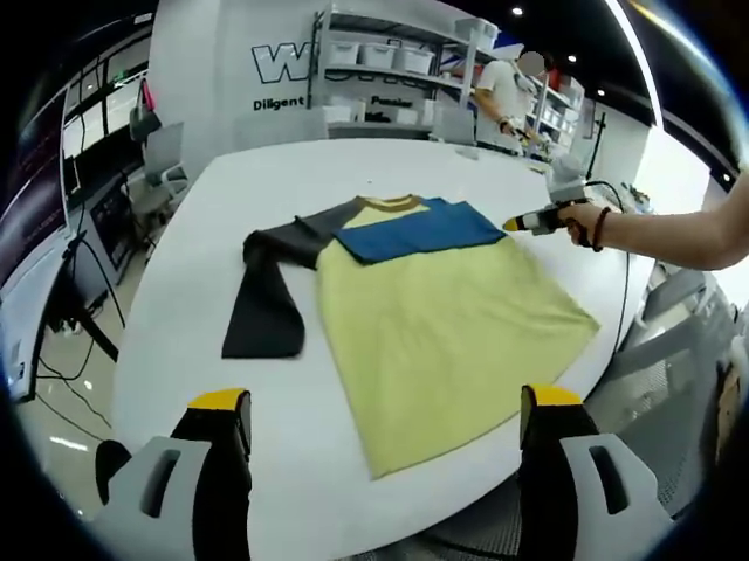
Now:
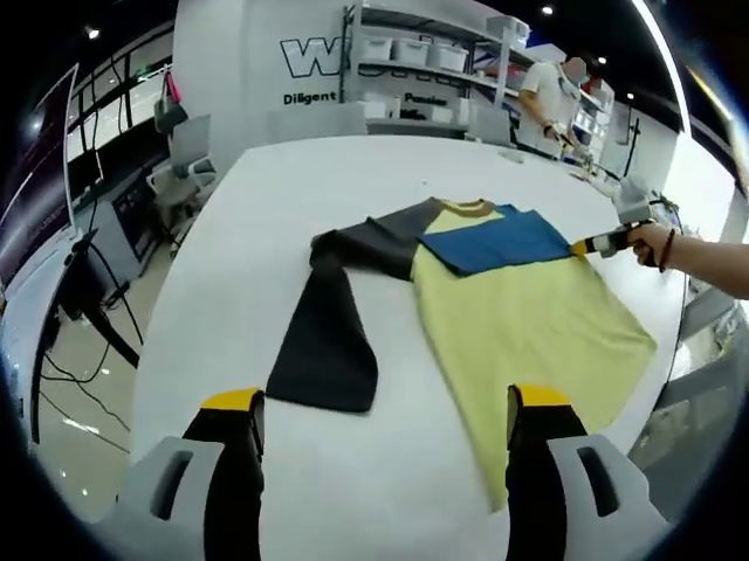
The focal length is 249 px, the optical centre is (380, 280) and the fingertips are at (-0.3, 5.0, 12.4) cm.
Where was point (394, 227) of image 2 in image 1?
[318, 225]
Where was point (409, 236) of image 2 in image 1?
[326, 232]
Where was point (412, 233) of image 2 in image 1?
[329, 229]
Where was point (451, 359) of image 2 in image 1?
[341, 342]
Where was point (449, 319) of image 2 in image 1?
[346, 304]
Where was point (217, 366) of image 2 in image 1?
[177, 354]
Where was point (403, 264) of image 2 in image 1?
[312, 257]
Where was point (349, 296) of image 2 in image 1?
[279, 283]
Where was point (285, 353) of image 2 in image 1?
[230, 334]
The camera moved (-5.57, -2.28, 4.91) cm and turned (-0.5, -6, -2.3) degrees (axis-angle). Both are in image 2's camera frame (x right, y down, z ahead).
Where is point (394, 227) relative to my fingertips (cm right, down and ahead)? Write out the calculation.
In image 1: (318, 225)
Lens distortion: too large to triangulate
Depth by eye: about 34.9 cm
Right of the camera: about 2.1 cm
Down from the camera: about -7.6 cm
Offset = (right, down, depth) - fingertips = (2.1, -7.6, 34.9) - (-0.3, 5.0, 12.4) = (2.4, -12.6, 22.5) cm
Between the fingers? no
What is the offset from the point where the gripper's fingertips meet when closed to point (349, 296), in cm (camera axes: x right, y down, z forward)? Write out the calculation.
In image 1: (279, 283)
Lens distortion: too large to triangulate
Depth by eye: about 24.9 cm
Right of the camera = (x - centre x) * depth / focal length = (349 - 380) * 24.9 / 249 = -3.1 cm
Down from the camera = (y - centre y) * depth / focal length = (296 - 280) * 24.9 / 249 = 1.6 cm
Offset = (right, down, depth) - fingertips = (-3.1, 1.6, 24.9) - (-0.3, 5.0, 12.4) = (-2.8, -3.4, 12.5) cm
Between the fingers? no
